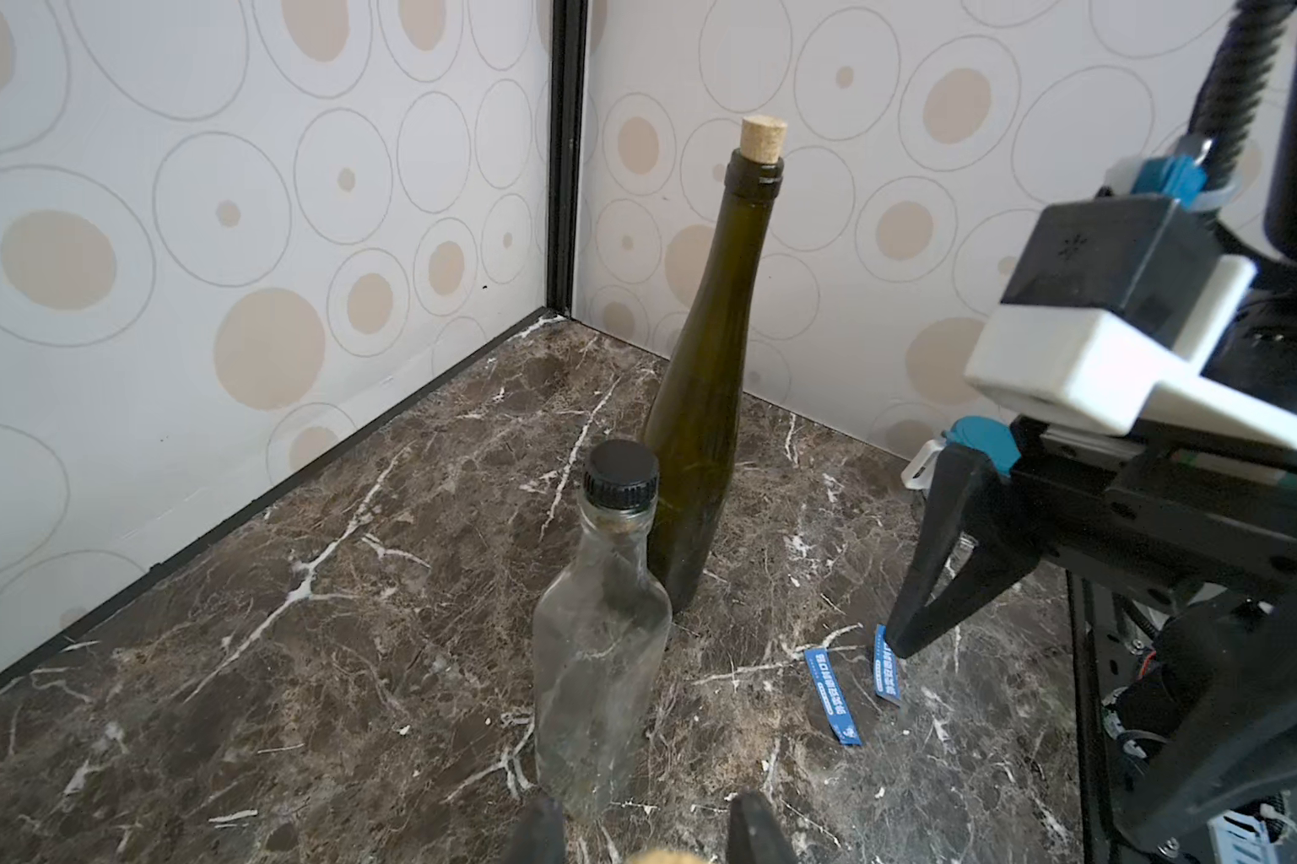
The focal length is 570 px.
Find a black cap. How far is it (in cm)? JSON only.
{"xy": [624, 472], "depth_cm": 20.4}
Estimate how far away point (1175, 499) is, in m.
0.165
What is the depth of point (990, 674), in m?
0.499
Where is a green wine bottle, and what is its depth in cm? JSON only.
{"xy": [691, 427], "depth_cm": 36.8}
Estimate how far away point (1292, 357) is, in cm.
17.1
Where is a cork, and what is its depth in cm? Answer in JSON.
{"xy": [759, 128], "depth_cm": 27.3}
